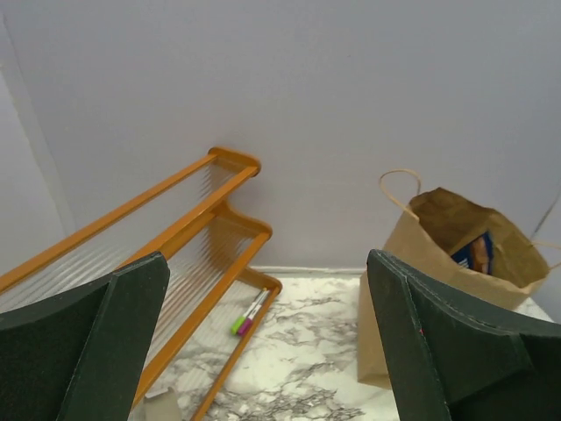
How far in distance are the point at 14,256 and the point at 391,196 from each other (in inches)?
28.68

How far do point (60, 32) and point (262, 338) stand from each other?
61.9 centimetres

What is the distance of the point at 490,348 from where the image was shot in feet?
0.208

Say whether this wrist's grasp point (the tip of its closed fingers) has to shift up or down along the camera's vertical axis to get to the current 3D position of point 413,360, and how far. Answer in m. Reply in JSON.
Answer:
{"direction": "down", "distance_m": 0.024}

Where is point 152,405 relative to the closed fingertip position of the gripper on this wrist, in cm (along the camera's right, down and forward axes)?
(-19.3, 27.3, 37.2)

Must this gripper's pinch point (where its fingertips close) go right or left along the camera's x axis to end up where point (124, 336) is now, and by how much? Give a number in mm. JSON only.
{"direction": "left", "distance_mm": 42}

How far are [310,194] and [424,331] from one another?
2.182 ft

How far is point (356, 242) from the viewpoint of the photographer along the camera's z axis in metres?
0.851

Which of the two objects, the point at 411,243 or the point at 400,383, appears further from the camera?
the point at 411,243

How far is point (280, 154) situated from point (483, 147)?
44.9 cm

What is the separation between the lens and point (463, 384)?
2.87 inches

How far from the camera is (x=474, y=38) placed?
24.01 inches

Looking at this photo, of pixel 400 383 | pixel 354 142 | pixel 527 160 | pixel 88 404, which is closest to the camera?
pixel 88 404

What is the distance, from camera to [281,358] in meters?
0.637

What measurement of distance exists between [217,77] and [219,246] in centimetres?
35.2

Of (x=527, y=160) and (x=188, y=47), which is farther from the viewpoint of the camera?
(x=527, y=160)

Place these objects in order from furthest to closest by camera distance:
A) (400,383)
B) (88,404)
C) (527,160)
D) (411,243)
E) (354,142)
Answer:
(527,160) → (354,142) → (411,243) → (400,383) → (88,404)

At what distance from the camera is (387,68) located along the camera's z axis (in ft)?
2.037

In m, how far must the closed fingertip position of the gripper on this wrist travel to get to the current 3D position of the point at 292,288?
0.662

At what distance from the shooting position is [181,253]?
756mm

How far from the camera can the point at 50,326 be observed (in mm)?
73

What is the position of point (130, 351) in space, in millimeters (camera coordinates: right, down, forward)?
(-50, 44, 110)

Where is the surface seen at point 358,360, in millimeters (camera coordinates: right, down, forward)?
(140, 272, 644)

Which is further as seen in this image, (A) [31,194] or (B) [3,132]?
(A) [31,194]

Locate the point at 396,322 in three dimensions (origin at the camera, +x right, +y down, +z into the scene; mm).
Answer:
(38, 36, 115)

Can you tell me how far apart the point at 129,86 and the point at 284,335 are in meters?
0.538

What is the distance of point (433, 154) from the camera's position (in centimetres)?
74.0
